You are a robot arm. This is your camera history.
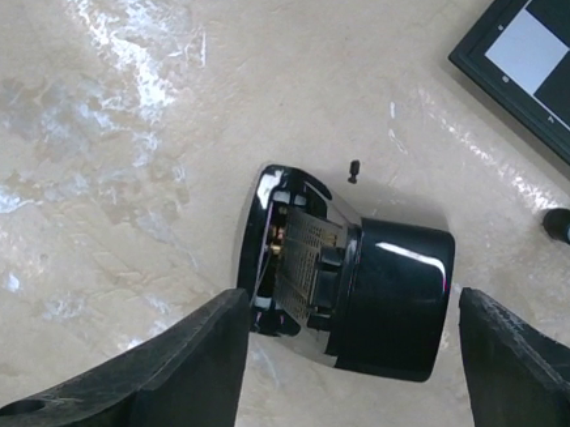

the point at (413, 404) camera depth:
33 centimeters.
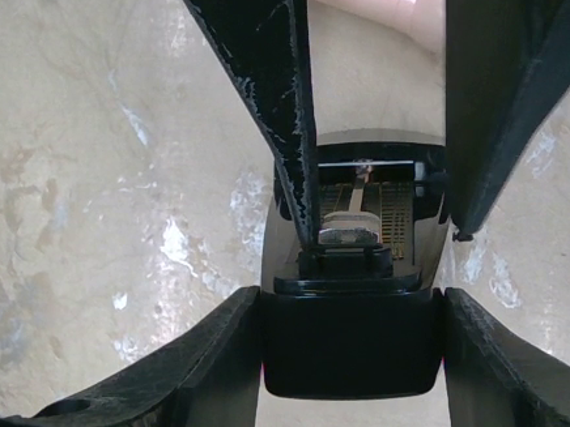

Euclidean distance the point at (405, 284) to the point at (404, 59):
21 centimeters.
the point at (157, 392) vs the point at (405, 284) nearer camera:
The point at (157, 392).
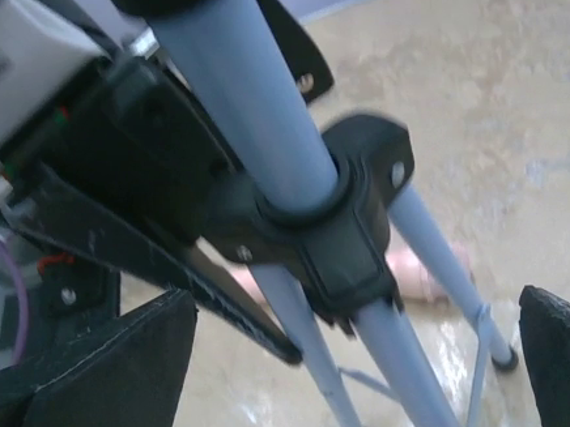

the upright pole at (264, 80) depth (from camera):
12 centimeters.
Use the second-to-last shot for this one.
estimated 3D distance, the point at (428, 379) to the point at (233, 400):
5 centimeters.
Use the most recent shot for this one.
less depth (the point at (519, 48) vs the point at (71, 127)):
The point at (71, 127).
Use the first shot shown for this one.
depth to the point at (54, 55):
34 centimeters.
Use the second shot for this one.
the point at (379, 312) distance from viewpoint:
12 centimeters.
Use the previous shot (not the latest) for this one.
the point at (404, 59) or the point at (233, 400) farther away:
The point at (404, 59).
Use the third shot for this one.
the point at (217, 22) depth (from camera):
11 centimeters.
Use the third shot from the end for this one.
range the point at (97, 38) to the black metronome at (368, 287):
26 centimeters.
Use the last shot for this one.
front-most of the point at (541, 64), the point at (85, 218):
The point at (85, 218).
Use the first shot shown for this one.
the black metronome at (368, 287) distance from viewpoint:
14 centimeters.
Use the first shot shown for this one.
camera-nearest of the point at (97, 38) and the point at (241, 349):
The point at (241, 349).
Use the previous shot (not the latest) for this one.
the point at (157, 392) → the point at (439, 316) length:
7 centimeters.
